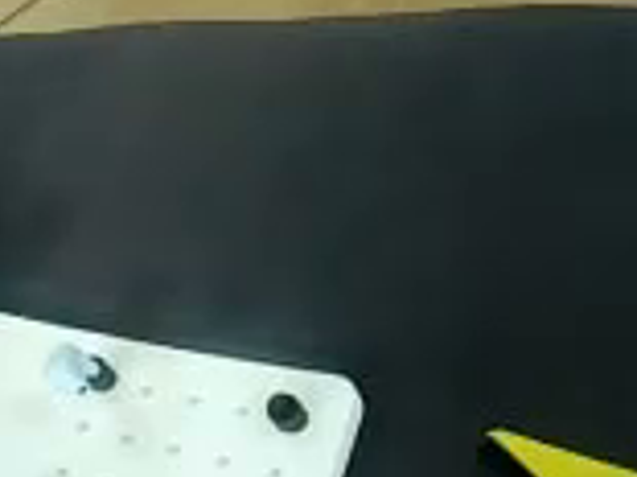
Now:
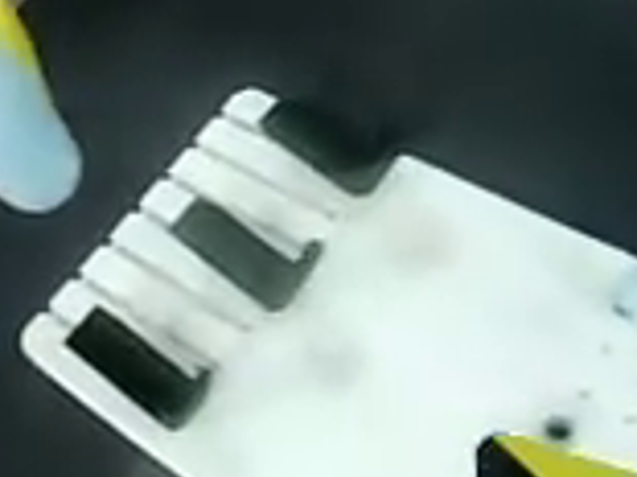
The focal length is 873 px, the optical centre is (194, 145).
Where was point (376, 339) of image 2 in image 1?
out of view
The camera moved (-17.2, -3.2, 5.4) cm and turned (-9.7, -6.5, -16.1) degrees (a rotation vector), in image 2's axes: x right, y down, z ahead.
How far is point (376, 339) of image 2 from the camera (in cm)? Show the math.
Match in image 1: out of view, so can't triangulate
Depth ≈ 30.9 cm
